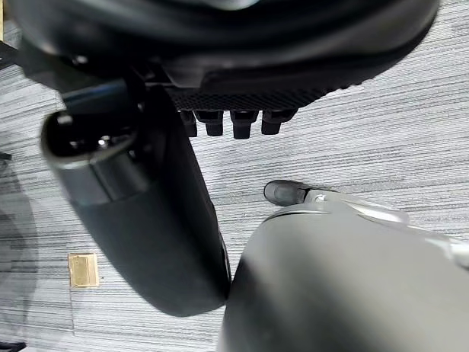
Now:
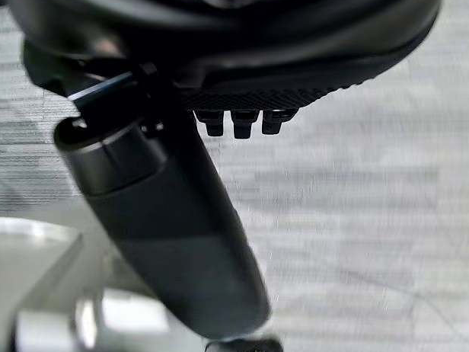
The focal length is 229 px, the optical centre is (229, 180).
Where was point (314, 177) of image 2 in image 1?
[256, 161]
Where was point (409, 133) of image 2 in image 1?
[340, 109]
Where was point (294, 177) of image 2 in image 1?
[238, 163]
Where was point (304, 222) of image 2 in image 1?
[253, 204]
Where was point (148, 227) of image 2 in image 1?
on the gripper
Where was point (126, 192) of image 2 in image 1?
on the gripper
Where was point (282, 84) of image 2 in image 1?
on the gripper
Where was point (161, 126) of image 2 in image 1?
on the gripper
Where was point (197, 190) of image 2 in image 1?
on the gripper
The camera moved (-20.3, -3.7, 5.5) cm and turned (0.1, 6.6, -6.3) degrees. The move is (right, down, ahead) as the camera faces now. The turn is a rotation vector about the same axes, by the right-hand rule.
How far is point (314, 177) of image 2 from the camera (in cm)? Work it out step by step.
In image 1: (256, 161)
Lens distortion: small
Corrected for the turn = (256, 161) rotated by (-0.1, -6.6, 6.3) degrees = (231, 163)
Shift in x = 231 - 314 = -83 px
Pixels from centre = 231 - 229 = 2 px
Depth = (focal length · move right - pixels from centre · move ahead) / shift = (229 · (-20.3) - 2 · 5.5) / (-83) = (-4648.7 - 11) / (-83) = -4659.7 / (-83) = 56.1 cm
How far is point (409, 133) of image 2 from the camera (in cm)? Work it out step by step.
In image 1: (340, 109)
Lens distortion: small
Corrected for the turn = (340, 109) rotated by (-0.1, -6.6, 6.3) degrees = (316, 123)
Shift in x = 316 - 409 = -93 px
Pixels from centre = 316 - 229 = 87 px
Depth = (focal length · move right - pixels from centre · move ahead) / shift = (229 · (-20.3) - 87 · 5.5) / (-93) = (-4648.7 - 478.5) / (-93) = -5127.2 / (-93) = 55.1 cm
